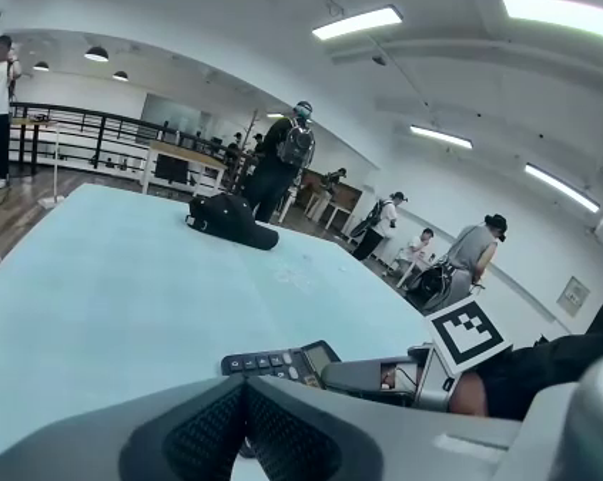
Question: From where this photo was taken, how far away is point (358, 118), in m? Number only.
Answer: 4.75

Question: Out of point (305, 249) and point (120, 232), which is closer in?
Answer: point (120, 232)

Question: How far does the camera sit from point (374, 177), in m? Number only.
Answer: 5.90

Question: Pick the nearer of point (99, 292) and point (367, 120).
Answer: point (99, 292)

Question: Can you tell if point (348, 133) is more than 9.2 metres away from the camera?
Answer: No.

